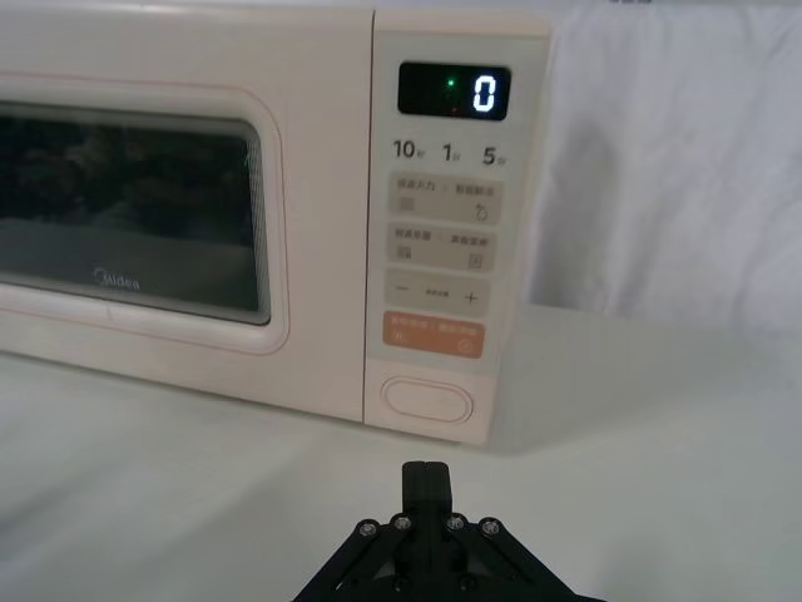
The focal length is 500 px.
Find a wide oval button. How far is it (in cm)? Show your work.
Pixel: (426, 401)
Edges: (381, 393), (472, 407)
Span in the image = sqrt((472 - 381)^2 + (407 - 393)^2) = 92 px
Actual span: about 5.8 cm
Distance = focal length * actual span / span in the image = 500 * 5.8 / 92 = 31.5 cm
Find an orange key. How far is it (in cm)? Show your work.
Pixel: (435, 334)
Edges: (384, 327), (482, 341)
Span in the image = sqrt((482 - 384)^2 + (341 - 327)^2) = 99 px
Actual span: about 5.7 cm
Distance = focal length * actual span / span in the image = 500 * 5.7 / 99 = 28.8 cm
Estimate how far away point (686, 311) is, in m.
0.583
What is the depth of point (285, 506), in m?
0.279
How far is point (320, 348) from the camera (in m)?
0.311
